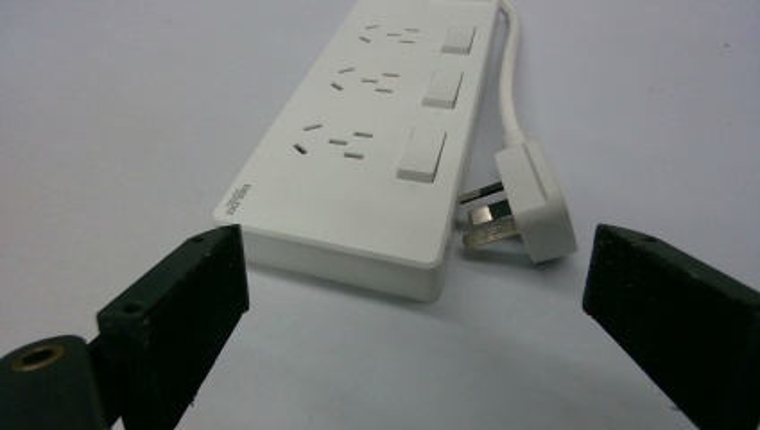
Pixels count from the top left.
Looking at the picture, what's the actual width of the switch at (418,165)? Give it in metres.
Answer: 0.013 metres.
How far back from the lens is the switch at (418,165)? Give it in metres.
Answer: 0.148 metres.
